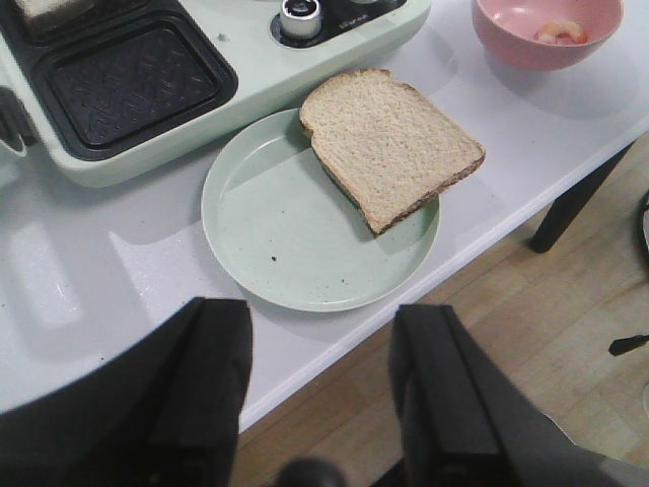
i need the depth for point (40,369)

Roughly 13.3 in.

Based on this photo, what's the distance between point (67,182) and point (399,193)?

About 10.6 in.

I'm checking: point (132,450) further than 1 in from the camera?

Yes.

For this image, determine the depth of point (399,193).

Roughly 15.1 in from the viewpoint.

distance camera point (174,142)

Close to 14.7 in.

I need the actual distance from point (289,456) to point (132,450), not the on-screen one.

I get 41.9 in.

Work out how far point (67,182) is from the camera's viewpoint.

Estimated at 16.1 in.

